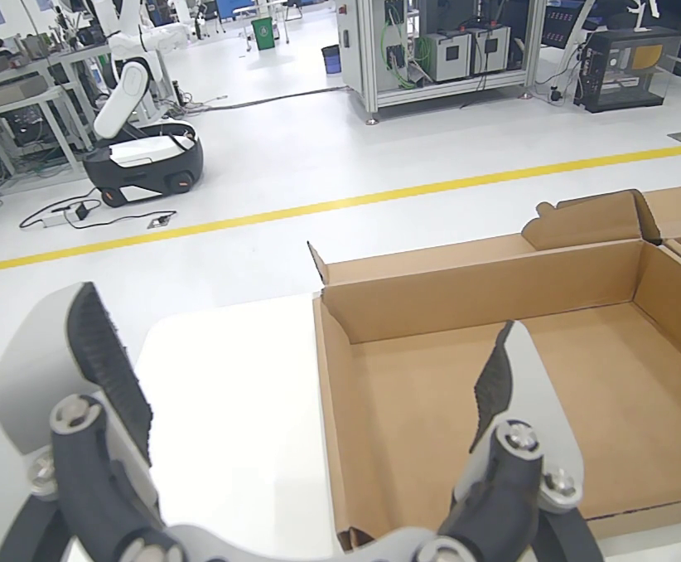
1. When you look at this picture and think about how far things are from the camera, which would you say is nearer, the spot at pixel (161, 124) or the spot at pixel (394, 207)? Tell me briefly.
The spot at pixel (394, 207) is nearer the lens.
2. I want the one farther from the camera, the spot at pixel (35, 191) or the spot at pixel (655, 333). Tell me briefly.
I think the spot at pixel (35, 191).
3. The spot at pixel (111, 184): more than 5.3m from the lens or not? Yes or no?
no
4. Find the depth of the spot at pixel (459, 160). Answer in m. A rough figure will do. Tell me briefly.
It's 2.3m away.
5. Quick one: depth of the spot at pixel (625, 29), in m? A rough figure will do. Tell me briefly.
I'd estimate 2.8m.
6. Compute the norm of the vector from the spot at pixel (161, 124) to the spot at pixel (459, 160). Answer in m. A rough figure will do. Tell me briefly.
Close to 1.9m.
